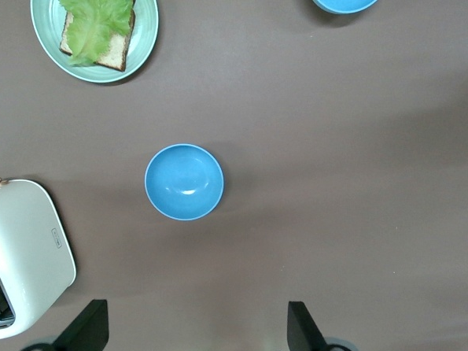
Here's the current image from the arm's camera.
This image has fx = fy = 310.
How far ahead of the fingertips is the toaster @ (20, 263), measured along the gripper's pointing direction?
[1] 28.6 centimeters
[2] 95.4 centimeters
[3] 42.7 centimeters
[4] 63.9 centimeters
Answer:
[1]
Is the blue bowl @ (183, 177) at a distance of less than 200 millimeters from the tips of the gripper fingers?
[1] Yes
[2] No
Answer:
[2]
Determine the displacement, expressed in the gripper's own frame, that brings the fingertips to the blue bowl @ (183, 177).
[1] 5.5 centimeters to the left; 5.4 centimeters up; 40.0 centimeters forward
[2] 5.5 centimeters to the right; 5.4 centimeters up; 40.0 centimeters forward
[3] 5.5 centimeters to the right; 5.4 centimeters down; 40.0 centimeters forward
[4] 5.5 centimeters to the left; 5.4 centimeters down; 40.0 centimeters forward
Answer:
[1]
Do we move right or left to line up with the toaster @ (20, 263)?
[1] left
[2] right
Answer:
[1]
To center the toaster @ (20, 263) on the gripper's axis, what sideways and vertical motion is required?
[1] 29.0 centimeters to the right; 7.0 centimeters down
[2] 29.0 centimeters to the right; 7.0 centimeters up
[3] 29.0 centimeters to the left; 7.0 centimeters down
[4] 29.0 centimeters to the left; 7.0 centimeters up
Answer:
[3]
